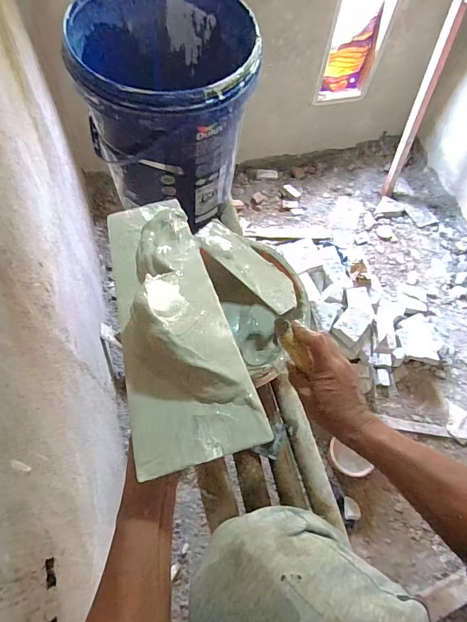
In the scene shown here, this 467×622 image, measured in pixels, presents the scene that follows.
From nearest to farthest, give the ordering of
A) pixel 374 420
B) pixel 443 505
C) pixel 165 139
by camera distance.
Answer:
1. pixel 443 505
2. pixel 374 420
3. pixel 165 139

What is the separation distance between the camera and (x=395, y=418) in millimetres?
2497

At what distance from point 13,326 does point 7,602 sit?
57.4 cm

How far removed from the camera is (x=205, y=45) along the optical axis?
75.4cm

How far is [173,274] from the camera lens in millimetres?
386

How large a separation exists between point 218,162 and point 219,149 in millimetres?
40

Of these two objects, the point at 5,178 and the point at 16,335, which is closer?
the point at 16,335

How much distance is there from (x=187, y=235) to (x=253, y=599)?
1.096 ft

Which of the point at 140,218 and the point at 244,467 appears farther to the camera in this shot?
the point at 244,467

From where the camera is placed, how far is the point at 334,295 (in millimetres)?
2192

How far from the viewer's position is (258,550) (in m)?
0.30

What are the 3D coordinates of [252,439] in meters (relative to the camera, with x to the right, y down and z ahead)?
(0.016, 0.108, 0.329)

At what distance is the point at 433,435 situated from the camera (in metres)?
2.56

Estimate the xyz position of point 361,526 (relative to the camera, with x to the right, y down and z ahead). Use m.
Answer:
(0.737, 1.238, 2.252)

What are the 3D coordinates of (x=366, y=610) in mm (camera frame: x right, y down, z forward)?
(98, 219, 287)

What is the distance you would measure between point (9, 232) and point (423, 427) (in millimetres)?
2542

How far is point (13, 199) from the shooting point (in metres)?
1.22

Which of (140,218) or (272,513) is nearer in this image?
(272,513)

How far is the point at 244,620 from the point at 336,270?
2.11 metres

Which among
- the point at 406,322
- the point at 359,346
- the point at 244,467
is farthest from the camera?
the point at 406,322

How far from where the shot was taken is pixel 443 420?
254.9 centimetres

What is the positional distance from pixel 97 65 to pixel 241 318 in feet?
1.80

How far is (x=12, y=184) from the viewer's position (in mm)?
1244
